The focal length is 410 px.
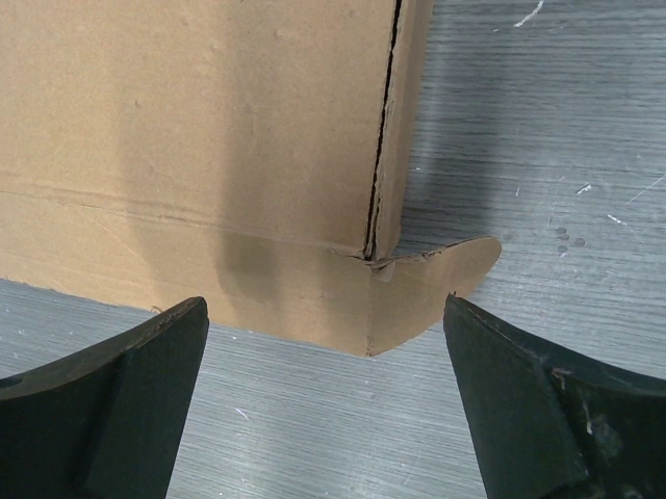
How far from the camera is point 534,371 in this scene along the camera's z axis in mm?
84

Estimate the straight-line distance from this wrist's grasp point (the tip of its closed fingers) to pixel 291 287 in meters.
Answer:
0.01

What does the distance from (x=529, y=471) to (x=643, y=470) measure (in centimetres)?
3.2

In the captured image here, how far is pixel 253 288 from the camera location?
156mm

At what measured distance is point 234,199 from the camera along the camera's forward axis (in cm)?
14.4

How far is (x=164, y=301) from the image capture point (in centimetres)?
17.1

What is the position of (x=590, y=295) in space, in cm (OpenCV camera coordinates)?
(11.6, 1.8, 17.8)

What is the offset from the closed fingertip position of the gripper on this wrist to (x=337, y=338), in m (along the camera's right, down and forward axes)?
(0.006, 0.015, 0.008)

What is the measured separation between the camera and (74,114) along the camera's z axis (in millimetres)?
153

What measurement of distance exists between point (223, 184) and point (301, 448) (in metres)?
0.17

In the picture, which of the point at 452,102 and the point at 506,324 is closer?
the point at 506,324

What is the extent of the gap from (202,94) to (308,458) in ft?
0.68

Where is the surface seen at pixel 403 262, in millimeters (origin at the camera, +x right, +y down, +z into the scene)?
(26, 3, 139)

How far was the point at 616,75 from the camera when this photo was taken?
155mm

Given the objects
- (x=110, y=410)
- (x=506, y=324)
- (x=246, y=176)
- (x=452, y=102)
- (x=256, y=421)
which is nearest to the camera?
(x=110, y=410)

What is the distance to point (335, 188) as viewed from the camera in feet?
0.44

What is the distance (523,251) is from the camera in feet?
0.59

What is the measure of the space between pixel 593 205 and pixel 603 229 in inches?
0.44

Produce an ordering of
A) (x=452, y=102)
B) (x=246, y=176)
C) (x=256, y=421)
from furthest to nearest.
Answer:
(x=256, y=421), (x=452, y=102), (x=246, y=176)

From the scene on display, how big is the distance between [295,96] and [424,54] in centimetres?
6.7

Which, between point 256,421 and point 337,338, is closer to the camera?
point 337,338

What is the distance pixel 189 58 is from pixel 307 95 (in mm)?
44

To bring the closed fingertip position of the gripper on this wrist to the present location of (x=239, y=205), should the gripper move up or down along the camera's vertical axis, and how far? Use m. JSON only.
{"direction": "up", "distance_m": 0.035}

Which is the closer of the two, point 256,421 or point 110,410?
point 110,410

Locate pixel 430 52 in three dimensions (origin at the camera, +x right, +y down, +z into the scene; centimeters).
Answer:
(4.3, -8.5, 17.0)

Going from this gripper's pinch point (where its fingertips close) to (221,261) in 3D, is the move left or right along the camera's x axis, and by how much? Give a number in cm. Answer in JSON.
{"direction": "left", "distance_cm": 3.8}

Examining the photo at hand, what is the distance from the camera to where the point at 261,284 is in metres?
0.15
